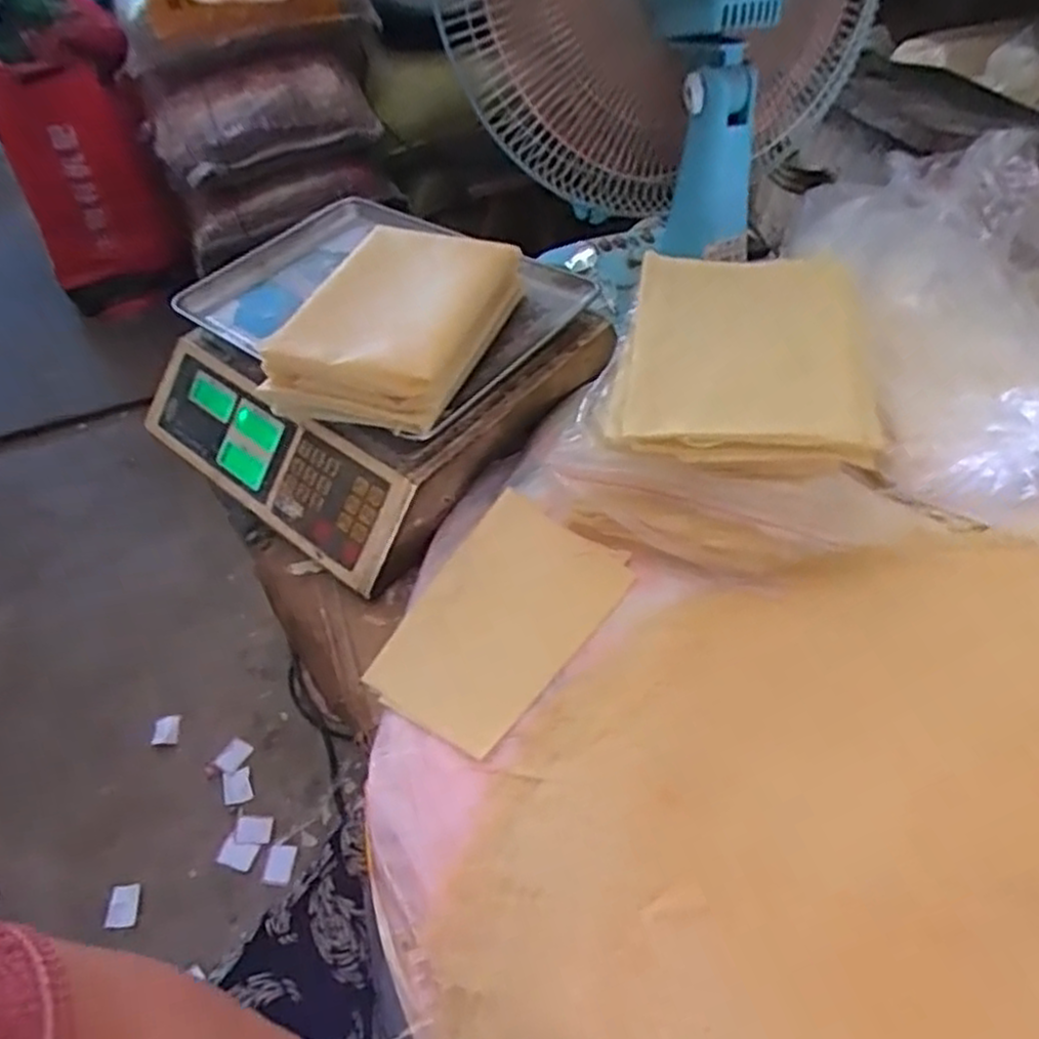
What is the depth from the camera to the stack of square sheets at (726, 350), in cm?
54.2
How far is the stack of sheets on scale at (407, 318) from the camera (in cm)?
61.6
